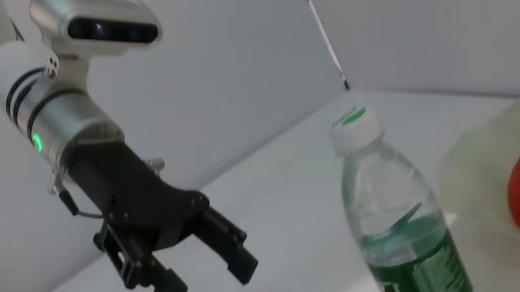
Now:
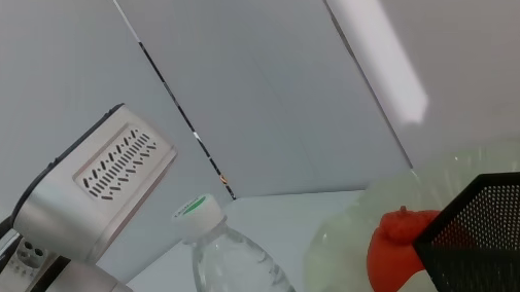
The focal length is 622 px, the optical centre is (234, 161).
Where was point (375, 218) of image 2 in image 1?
[519, 137]
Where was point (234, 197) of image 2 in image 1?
[348, 87]
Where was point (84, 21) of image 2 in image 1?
out of view
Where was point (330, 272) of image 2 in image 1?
[466, 190]
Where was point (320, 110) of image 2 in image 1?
[469, 8]
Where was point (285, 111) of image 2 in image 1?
[427, 5]
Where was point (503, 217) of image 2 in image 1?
out of view
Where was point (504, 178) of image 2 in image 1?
out of view
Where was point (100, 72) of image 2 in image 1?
out of view
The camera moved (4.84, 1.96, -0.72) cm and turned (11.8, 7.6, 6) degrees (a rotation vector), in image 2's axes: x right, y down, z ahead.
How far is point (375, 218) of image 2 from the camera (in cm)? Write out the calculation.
Same point in image 1: (519, 137)
Lens distortion: small
Without the rotation = (519, 137) rotated by (-11.8, -7.6, -6) degrees = (429, 240)
Disparity in x = 429 - 375 = 54 px
Pixels from centre = 429 - 234 = 195 px
Depth = (focal length * move right - pixels from centre * move ahead) / disparity = (622 * 4.84 - 195 * (-0.72)) / 54 = (3010.48 - (-140.4)) / 54 = 3150.88 / 54 = 58.3 cm
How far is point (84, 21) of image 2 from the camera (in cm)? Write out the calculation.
Same point in image 1: out of view, so can't triangulate
Estimated depth ~ 93.3 cm
